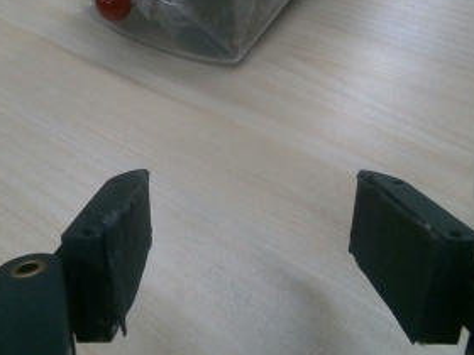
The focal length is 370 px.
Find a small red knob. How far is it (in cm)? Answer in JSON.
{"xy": [114, 2], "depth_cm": 17.6}
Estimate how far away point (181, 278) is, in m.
0.129
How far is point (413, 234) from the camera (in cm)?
7.3
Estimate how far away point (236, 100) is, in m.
0.182
